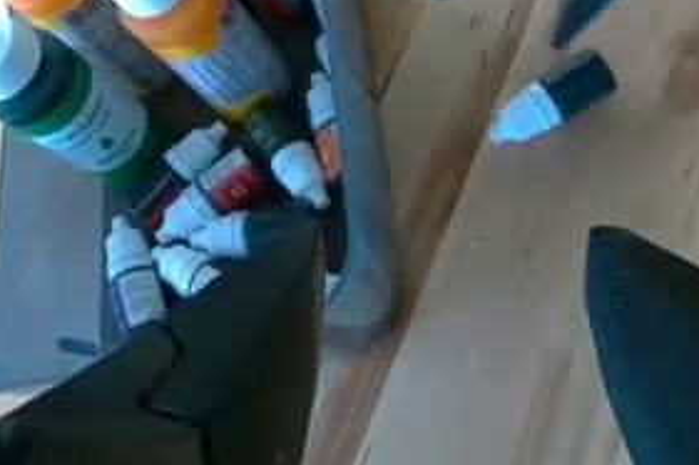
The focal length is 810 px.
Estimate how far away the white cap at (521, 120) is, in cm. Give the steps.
True size ≈ 2.6 cm
Edges: (494, 140), (550, 99)
Size in pixels = √((550 - 494)² + (140 - 99)²) = 69 px
Depth = focal length × true size / size in pixels = 810 × 2.6 / 69 = 30.5 cm
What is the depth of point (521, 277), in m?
0.282
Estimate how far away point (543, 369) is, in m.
0.268
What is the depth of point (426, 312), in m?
0.286
